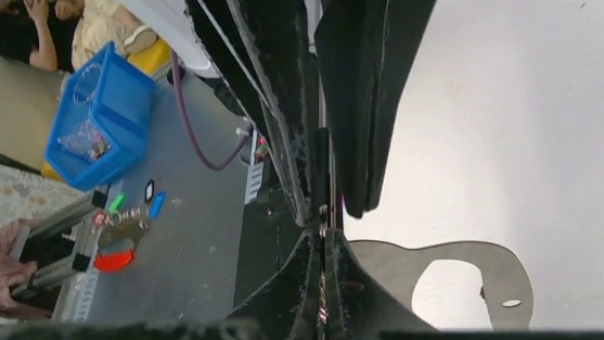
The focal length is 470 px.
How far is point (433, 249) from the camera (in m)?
0.413
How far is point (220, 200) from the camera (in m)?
0.642
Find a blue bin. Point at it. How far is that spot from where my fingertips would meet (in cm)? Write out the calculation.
Where the fingertips would meet: pixel (323, 239), depth ≈ 14.9 cm
Blue bin: pixel (108, 91), depth ≈ 83.5 cm
Ahead = object depth − fingertip depth = 83.5 − 14.9 = 68.6 cm
Right of the fingertips ≈ -39.1 cm
Down from the fingertips ≈ -18.2 cm
Distance = √(ahead² + right² + down²) = √(68.6² + (-39.1)² + (-18.2)²) = 81.0 cm
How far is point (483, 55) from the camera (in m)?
0.475
